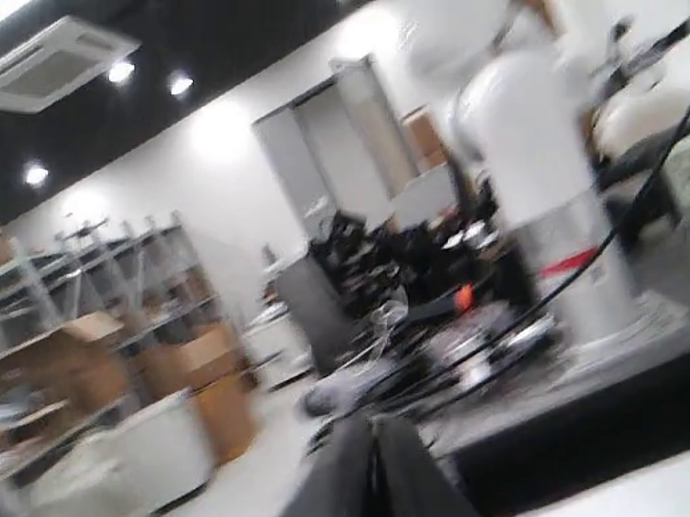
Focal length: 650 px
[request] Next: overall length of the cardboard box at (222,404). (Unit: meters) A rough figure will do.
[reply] 0.4 m
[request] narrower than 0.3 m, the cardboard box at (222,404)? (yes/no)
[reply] yes
